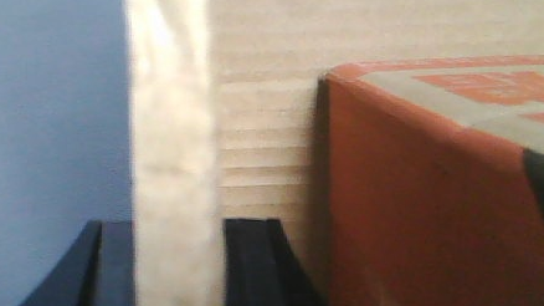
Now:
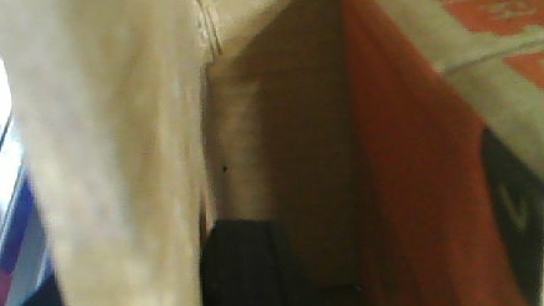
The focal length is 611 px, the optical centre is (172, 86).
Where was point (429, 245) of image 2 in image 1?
out of view
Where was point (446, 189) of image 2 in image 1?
[479, 224]
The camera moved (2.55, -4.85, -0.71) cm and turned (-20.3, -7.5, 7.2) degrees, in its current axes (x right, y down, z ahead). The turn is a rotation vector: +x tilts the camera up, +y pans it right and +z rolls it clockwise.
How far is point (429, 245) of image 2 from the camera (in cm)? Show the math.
In image 1: out of view, so can't triangulate
Depth by eye ~ 15.3 cm
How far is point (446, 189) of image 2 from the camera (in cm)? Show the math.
In image 1: (479, 224)
Lens distortion: small
Without the rotation = (479, 224) rotated by (20.3, 7.5, -7.2) degrees = (587, -41)
Disparity in y = -41 - 189 = -230 px
Pixels from centre = -41 - 86 = -127 px
Depth = (focal length * move down - pixels from centre * move ahead) / disparity = (611 * (-4.85) - (-127) * (-0.71)) / (-230) = (-2963.35 - 90.17) / (-230) = -3053.52 / (-230) = 13.3 cm
